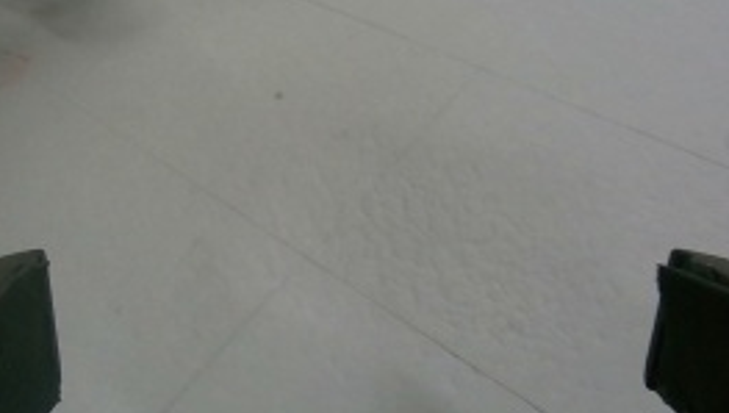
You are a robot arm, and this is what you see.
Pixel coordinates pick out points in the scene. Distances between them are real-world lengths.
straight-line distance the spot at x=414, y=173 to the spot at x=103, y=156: 106 mm.
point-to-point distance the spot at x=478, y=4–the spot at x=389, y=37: 37 mm.
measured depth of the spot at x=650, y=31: 223 mm.
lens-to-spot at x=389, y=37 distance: 228 mm.
